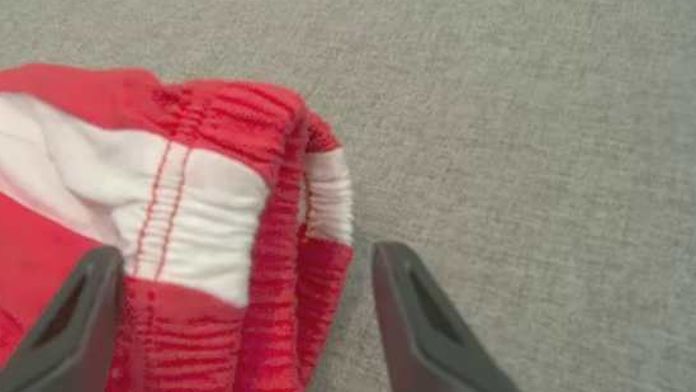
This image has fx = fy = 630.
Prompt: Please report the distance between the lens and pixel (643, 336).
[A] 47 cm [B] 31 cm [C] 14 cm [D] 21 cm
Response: C

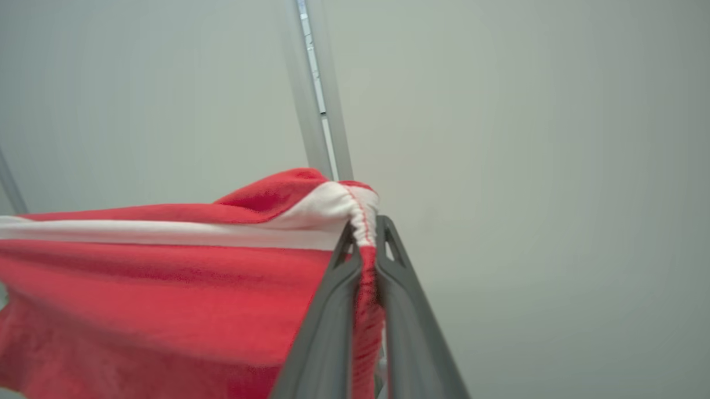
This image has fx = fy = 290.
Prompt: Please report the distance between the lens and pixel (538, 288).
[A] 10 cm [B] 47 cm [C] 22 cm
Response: B

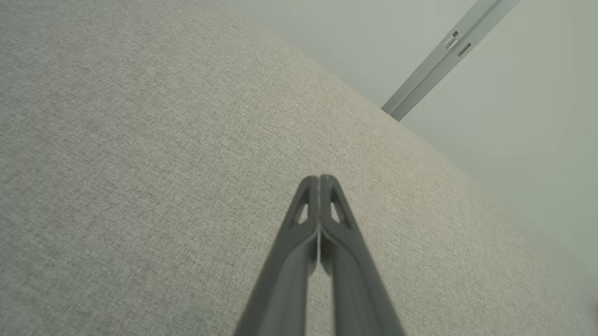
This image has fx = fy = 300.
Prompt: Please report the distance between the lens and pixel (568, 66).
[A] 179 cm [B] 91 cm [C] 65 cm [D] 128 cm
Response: C

